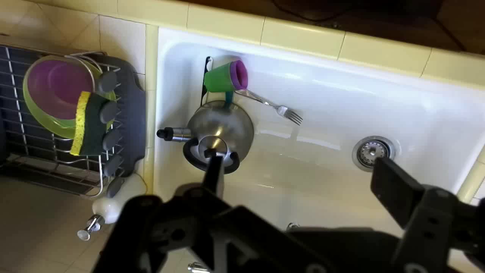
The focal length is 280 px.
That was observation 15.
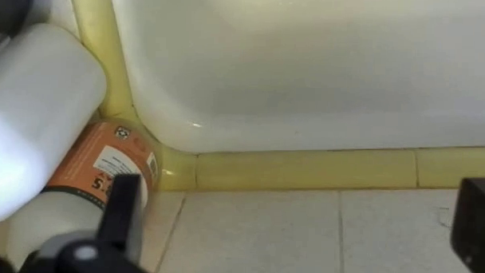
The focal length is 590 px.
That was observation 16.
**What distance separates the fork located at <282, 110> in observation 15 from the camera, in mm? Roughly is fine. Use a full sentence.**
The camera sees the fork located at <282, 110> in observation 15 at a depth of 779 mm.

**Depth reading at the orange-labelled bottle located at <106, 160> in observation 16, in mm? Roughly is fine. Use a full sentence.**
The z-distance from the camera to the orange-labelled bottle located at <106, 160> in observation 16 is 350 mm.

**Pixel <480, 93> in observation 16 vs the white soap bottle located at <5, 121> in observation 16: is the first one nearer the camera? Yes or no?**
no

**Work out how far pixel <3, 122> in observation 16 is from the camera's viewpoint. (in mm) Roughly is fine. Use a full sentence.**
Pixel <3, 122> in observation 16 lies at roughly 280 mm from the camera.

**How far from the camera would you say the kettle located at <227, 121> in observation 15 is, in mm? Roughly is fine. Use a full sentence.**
The camera sees the kettle located at <227, 121> in observation 15 at a depth of 733 mm.

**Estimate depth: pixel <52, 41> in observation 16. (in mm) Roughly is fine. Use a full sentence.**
Pixel <52, 41> in observation 16 has a depth from the camera of 351 mm.

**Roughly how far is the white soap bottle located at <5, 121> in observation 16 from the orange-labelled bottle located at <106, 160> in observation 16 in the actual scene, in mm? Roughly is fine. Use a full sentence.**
The white soap bottle located at <5, 121> in observation 16 and the orange-labelled bottle located at <106, 160> in observation 16 are 80 mm apart.

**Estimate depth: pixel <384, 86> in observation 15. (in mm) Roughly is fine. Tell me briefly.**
The depth at pixel <384, 86> in observation 15 is 709 mm.

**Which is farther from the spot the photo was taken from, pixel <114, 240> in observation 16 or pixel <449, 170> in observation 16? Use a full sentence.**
Of pixel <114, 240> in observation 16 and pixel <449, 170> in observation 16, the more remote from the camera is pixel <449, 170> in observation 16.

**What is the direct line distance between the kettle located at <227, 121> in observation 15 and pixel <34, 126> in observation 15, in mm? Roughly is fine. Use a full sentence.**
The direct distance between the kettle located at <227, 121> in observation 15 and pixel <34, 126> in observation 15 works out to 472 mm.

